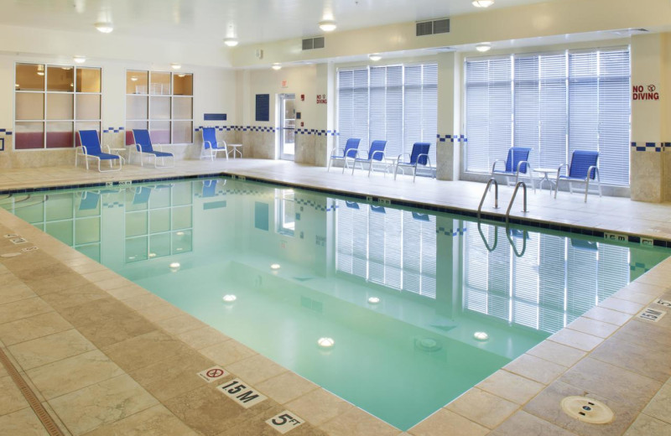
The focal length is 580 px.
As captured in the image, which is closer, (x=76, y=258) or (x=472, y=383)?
(x=472, y=383)

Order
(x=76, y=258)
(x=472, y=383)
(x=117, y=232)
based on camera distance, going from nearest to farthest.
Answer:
1. (x=472, y=383)
2. (x=76, y=258)
3. (x=117, y=232)

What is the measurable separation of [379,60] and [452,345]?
9385mm

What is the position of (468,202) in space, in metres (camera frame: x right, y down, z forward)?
(1.92, -0.22, 8.35)

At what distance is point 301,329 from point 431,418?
1.67 meters

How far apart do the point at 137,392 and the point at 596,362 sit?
2319 millimetres

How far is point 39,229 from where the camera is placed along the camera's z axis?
6469 millimetres

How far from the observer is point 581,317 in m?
3.84

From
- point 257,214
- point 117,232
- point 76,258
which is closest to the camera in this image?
point 76,258

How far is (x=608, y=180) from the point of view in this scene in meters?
9.23

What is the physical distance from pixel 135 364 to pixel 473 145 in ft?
29.7

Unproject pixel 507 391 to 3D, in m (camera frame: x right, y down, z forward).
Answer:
(0.81, 0.82, 2.74)

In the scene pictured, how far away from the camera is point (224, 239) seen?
6738mm

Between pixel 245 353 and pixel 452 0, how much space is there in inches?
261

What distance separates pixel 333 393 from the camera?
2932 millimetres

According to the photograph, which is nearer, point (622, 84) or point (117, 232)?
point (117, 232)

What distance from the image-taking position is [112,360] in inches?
117

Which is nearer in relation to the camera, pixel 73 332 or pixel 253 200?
pixel 73 332

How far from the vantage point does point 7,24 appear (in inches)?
425

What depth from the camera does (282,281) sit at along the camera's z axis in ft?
16.9

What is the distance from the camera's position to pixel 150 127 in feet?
46.3

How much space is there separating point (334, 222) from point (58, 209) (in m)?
3.98

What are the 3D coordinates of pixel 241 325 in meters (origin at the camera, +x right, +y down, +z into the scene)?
(-0.67, 0.76, 4.09)
